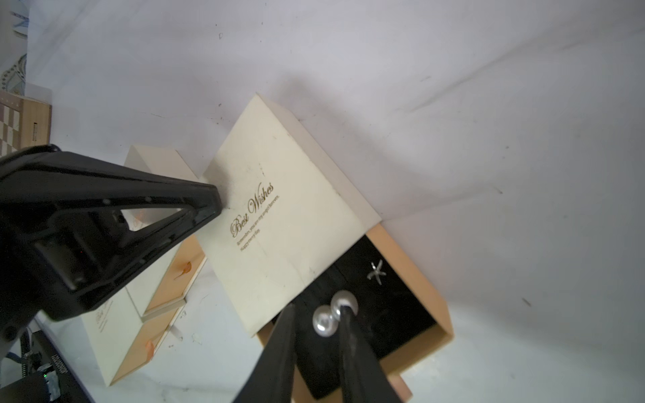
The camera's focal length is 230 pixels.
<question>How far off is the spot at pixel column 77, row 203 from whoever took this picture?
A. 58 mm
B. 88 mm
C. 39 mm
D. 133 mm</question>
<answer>B</answer>
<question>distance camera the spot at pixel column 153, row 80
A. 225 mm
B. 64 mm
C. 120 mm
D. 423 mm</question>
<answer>A</answer>
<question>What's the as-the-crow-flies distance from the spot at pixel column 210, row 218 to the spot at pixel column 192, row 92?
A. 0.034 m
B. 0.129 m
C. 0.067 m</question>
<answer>B</answer>
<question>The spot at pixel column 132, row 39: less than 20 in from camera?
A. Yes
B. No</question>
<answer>A</answer>
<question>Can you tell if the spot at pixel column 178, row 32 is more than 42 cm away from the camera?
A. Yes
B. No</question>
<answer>B</answer>
